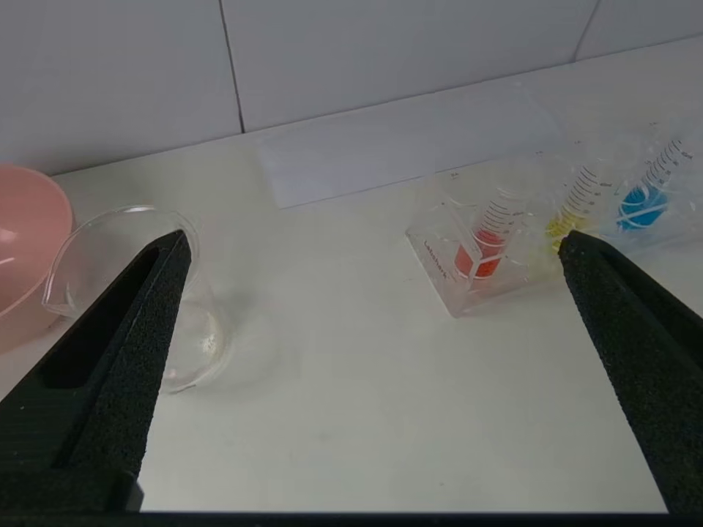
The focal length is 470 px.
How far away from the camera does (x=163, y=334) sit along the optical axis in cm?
10.1

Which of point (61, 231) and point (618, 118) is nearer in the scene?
point (61, 231)

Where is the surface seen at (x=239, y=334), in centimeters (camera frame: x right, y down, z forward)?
(-8.4, 5.3, 35.2)

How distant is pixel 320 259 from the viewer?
1.290 ft

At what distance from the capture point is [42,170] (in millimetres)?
426

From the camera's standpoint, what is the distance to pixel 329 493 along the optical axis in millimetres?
294

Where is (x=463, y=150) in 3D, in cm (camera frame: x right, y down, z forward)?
(11.0, -11.2, 47.0)

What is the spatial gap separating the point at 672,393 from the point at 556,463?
26.5 centimetres

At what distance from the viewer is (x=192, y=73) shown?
1.345 feet

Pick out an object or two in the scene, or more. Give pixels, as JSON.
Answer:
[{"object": "beaker", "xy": [202, 337]}]

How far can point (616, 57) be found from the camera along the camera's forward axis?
576 millimetres

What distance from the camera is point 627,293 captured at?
9.6cm

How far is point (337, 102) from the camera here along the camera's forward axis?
1.622ft

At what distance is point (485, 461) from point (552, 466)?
0.141ft

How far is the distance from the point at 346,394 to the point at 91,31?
334mm

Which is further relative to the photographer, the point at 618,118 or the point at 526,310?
the point at 618,118

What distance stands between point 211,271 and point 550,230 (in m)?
0.270

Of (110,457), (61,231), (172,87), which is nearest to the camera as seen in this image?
(110,457)
